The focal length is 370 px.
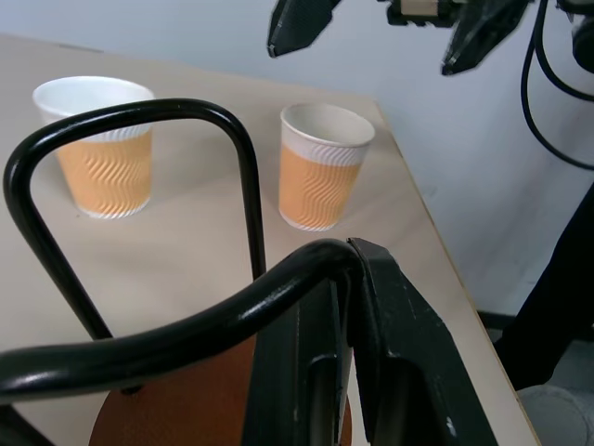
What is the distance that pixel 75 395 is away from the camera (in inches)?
2.26

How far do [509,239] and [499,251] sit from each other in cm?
3.8

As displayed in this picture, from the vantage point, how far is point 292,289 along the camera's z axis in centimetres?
6.1

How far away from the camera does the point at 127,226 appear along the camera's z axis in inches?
10.76

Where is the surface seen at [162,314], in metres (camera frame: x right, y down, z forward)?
(-0.080, 0.054, 0.216)

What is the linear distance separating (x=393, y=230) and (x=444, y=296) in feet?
0.252

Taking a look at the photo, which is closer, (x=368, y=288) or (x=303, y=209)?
(x=368, y=288)

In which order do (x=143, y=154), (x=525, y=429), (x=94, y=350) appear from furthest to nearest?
1. (x=143, y=154)
2. (x=525, y=429)
3. (x=94, y=350)

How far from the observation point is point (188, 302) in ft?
0.746

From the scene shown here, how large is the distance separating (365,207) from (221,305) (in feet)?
0.980

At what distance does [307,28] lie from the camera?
165mm

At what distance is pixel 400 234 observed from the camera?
1.053 feet

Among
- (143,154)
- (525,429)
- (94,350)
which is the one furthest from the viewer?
(143,154)

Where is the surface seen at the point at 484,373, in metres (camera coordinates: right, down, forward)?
(0.114, 0.093, 0.222)

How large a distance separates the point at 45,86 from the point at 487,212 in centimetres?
86.9

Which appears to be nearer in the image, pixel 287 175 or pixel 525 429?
pixel 525 429

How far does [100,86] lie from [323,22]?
193 millimetres

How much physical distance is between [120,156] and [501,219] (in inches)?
33.85

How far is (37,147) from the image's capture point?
8.8 centimetres

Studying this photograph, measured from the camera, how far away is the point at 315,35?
0.555 ft

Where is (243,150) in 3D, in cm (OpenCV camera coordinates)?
(-1.6, -2.2, 10.8)

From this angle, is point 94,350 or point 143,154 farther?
point 143,154

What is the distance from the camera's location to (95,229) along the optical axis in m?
0.265
